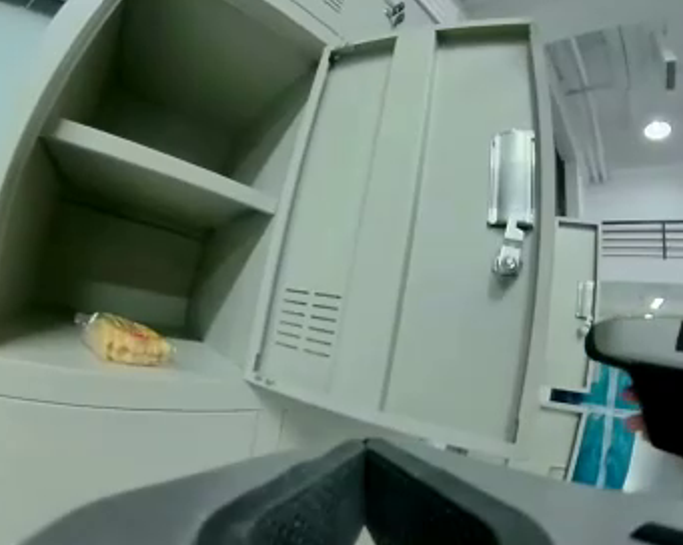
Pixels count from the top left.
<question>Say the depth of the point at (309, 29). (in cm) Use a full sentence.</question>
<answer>Seen from the camera, the point at (309, 29) lies at a depth of 33.0 centimetres.</answer>
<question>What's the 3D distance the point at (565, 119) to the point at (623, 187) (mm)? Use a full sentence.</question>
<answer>The segment joining the point at (565, 119) and the point at (623, 187) has a length of 2394 millimetres.</answer>
